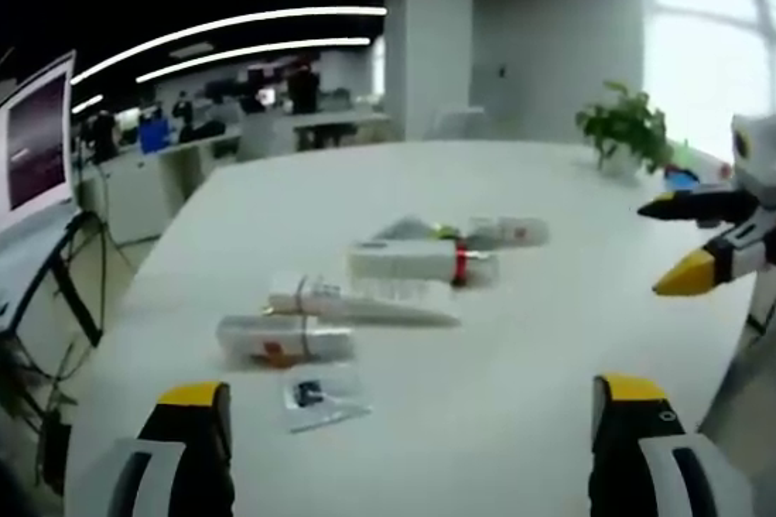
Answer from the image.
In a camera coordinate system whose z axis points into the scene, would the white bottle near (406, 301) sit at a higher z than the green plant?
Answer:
no
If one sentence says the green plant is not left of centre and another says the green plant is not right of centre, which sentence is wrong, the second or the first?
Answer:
the second
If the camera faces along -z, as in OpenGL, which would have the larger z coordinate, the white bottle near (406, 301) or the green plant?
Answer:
the white bottle
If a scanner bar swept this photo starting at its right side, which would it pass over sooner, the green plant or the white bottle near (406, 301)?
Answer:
the green plant
